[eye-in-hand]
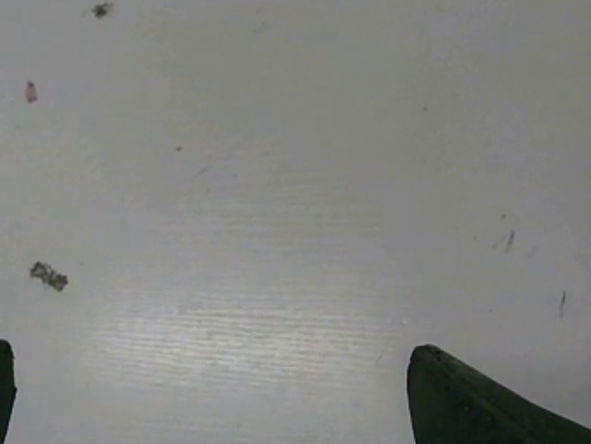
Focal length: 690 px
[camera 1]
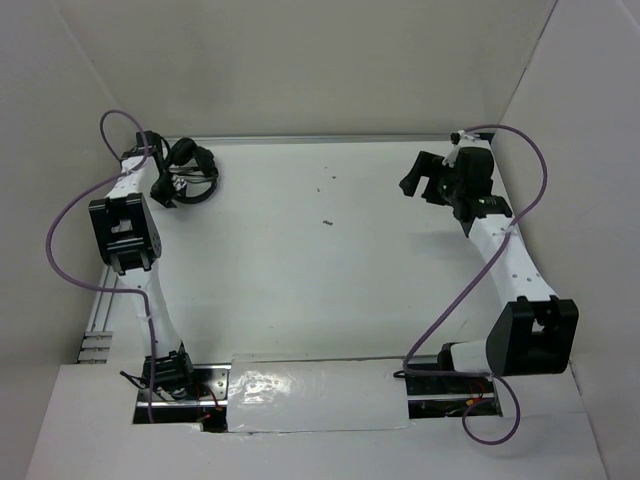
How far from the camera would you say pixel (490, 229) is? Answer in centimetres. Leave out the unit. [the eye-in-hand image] 33.6
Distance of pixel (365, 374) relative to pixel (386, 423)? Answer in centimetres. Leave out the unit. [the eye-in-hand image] 2.6
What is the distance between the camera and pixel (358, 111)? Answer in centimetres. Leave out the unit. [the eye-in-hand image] 36.6
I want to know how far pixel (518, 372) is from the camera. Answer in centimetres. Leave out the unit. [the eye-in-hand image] 32.0
